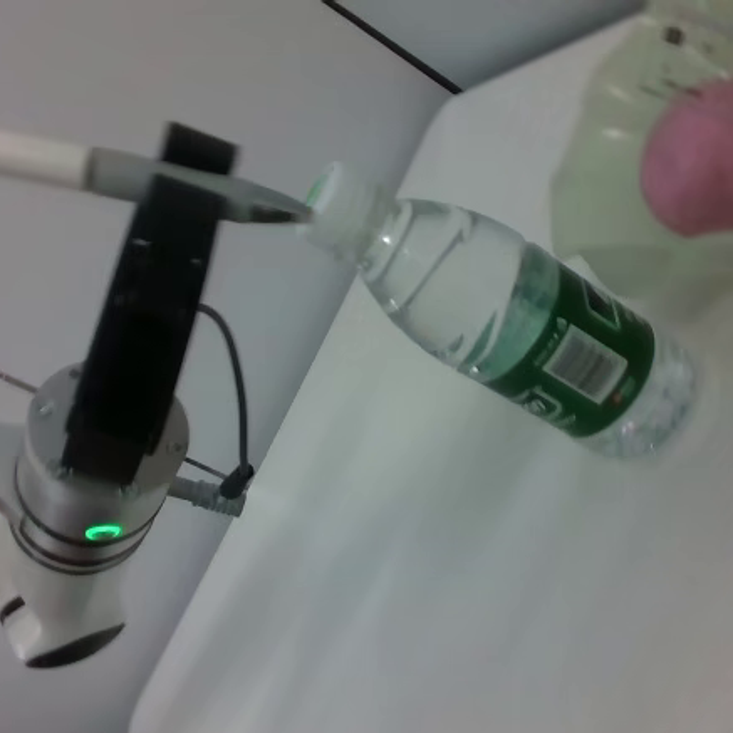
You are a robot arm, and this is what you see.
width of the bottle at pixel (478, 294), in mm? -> About 57mm across.
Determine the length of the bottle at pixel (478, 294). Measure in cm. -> It's about 18cm long.
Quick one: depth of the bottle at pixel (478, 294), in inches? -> About 15in from the camera.
